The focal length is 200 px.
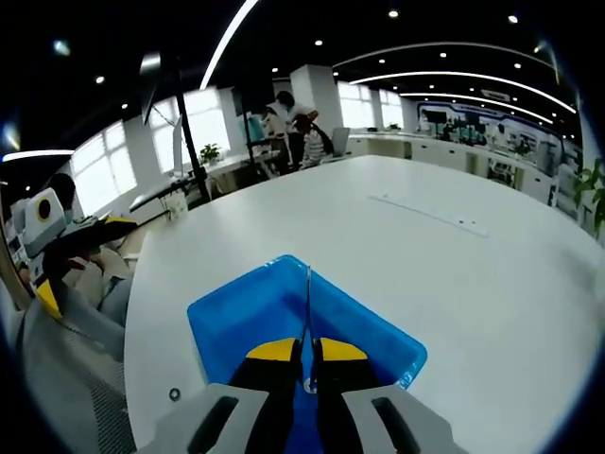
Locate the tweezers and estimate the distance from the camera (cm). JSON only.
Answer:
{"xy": [308, 292], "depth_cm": 18.7}

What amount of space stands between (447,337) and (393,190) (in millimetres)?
429

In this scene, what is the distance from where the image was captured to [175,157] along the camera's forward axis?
2.333 ft

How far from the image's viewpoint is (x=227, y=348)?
16.5 cm

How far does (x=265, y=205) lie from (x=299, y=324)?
383mm

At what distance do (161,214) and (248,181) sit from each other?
239.6 cm

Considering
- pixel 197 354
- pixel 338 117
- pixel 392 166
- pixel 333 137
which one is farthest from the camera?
pixel 338 117

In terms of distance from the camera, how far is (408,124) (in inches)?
204.45

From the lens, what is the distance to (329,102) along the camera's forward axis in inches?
132.45

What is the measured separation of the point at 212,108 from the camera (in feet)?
10.433

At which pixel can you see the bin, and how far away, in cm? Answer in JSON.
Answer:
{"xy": [246, 313], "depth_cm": 19.5}

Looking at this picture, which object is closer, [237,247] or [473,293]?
[473,293]

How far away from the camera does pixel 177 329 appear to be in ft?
0.639

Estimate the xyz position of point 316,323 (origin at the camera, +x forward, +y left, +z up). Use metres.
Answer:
(0.185, -0.011, -0.079)

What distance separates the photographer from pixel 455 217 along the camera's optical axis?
0.328 meters

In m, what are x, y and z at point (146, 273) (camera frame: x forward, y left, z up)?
(0.311, 0.329, -0.065)

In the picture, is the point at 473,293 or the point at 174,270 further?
the point at 174,270

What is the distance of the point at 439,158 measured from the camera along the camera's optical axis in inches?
74.33

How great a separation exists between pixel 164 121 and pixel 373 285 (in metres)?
4.557
